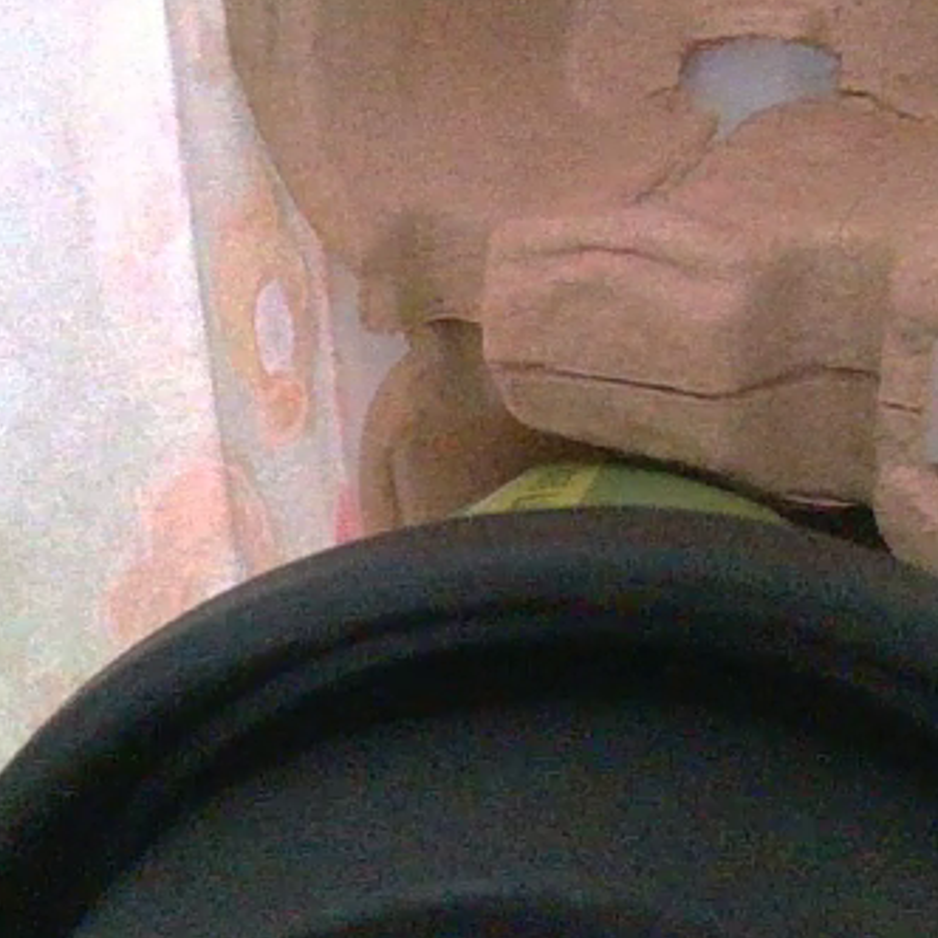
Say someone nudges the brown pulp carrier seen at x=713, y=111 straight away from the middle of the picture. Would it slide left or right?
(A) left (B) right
B

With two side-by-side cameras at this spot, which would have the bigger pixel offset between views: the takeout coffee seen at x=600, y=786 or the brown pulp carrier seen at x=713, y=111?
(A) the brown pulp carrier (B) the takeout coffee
B

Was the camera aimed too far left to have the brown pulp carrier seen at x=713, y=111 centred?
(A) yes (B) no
A

